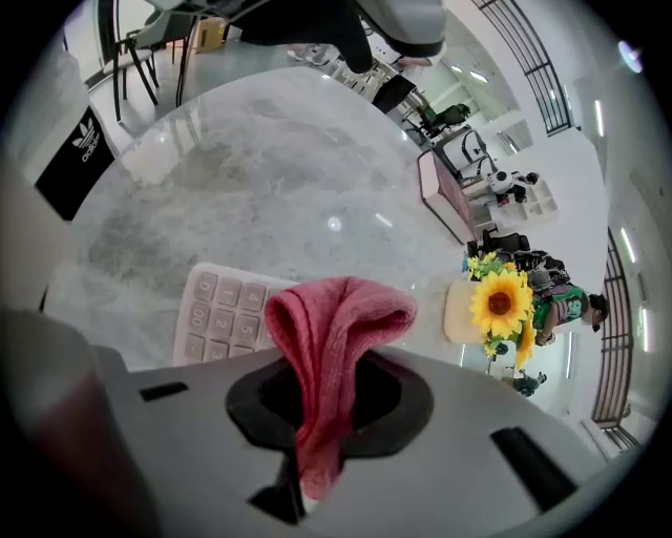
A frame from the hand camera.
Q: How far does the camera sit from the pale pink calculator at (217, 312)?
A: Approx. 89 mm.
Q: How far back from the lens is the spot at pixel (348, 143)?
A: Approx. 212 mm.
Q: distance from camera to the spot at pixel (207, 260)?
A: Approx. 104 mm.
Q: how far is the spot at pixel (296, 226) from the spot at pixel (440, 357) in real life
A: Approx. 325 mm.
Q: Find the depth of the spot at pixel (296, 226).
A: Approx. 147 mm.
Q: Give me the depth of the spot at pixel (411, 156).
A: Approx. 322 mm.
